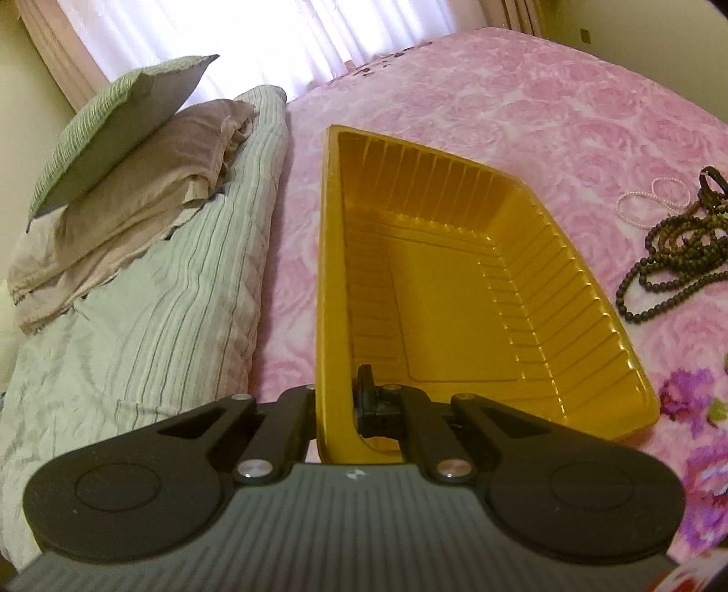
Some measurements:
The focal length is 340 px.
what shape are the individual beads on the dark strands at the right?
The dark beads are round.
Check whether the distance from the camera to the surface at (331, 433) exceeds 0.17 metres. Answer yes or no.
No
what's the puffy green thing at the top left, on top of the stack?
It's a green pillow or cushion.
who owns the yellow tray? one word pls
Unknown
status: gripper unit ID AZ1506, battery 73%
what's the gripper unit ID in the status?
Unit ID is AZ1506
